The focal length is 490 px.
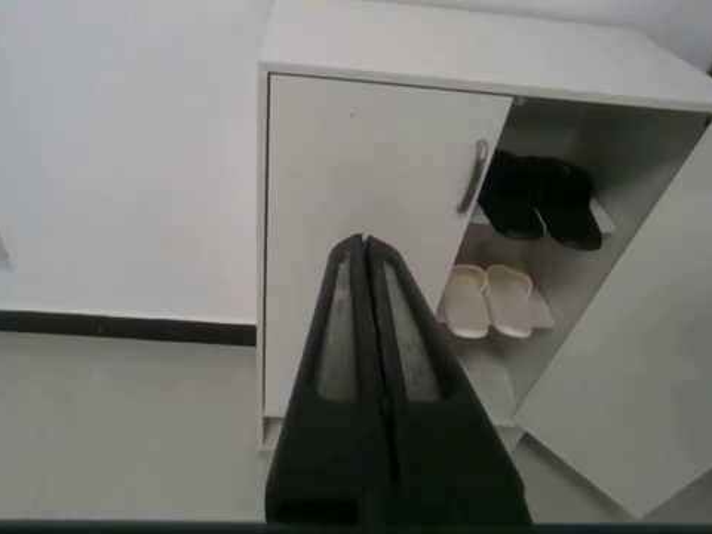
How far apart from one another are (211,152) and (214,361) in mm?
493

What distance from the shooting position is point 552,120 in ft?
2.705

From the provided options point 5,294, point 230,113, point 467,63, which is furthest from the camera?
point 5,294

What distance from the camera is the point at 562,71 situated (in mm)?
529

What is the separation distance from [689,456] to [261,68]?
0.807 metres

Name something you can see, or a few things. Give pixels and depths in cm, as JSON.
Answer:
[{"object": "cream slippers", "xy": [490, 297], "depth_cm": 86.6}, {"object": "black slippers", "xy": [542, 200], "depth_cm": 72.2}]

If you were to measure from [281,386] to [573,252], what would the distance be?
1.697 feet

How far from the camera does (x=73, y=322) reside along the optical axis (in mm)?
1048

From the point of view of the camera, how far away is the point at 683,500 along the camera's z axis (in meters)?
1.066

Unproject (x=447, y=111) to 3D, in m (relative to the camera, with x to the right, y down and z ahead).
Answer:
(0.090, -0.154, 0.496)

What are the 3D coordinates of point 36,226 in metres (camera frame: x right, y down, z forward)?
(-0.606, -0.077, 0.887)

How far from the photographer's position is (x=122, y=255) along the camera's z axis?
0.948 metres

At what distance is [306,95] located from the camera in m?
0.465

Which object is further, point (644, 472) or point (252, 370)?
point (252, 370)

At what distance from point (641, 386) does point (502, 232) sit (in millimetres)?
330

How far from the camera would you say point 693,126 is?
1.898 ft

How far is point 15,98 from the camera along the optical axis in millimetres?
730
